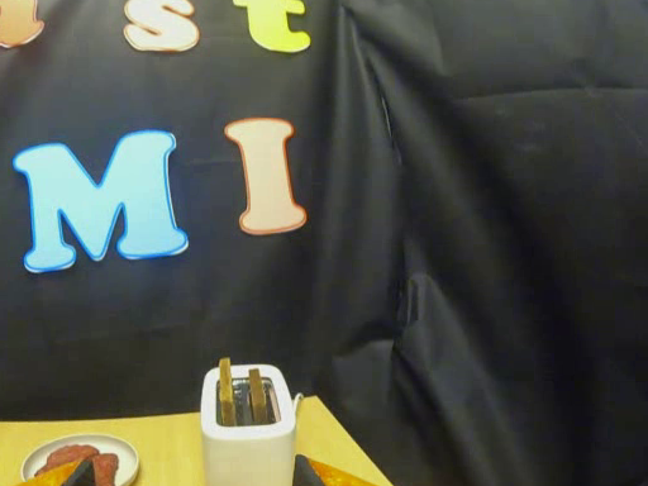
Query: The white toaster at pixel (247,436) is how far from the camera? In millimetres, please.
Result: 427 mm
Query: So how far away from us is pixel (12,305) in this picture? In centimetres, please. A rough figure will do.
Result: 65 cm
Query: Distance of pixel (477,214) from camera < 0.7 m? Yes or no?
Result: no
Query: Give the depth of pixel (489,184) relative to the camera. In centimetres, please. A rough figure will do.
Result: 87 cm
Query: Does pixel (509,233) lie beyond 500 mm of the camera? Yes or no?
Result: yes
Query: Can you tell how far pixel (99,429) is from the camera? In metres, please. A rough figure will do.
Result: 0.61 m
